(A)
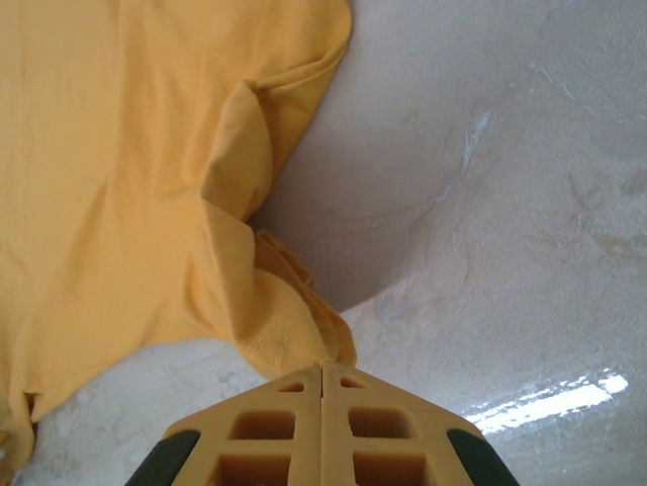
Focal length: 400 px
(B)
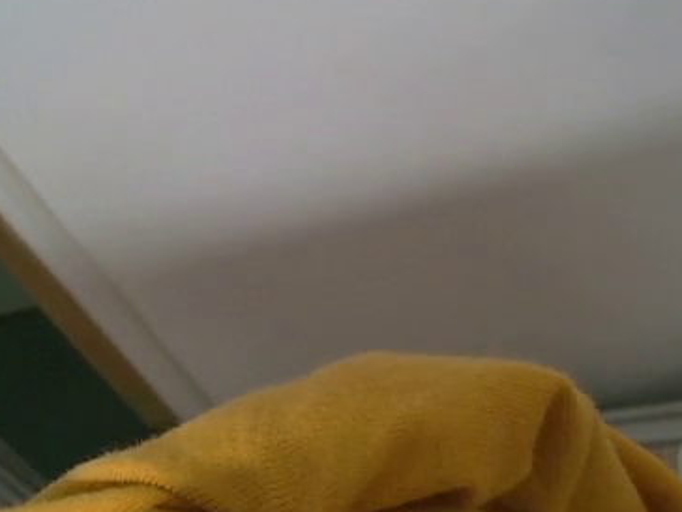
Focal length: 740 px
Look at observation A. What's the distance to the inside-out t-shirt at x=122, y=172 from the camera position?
About 308 mm.
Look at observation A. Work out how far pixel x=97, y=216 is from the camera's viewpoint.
About 340 mm.
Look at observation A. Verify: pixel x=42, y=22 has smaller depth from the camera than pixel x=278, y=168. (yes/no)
No.
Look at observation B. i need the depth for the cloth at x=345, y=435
About 67 mm.
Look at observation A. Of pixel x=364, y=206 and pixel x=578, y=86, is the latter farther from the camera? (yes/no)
No.
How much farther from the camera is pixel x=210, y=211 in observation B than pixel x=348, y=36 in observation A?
535 mm.
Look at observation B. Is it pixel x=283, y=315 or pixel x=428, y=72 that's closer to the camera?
Pixel x=428, y=72.
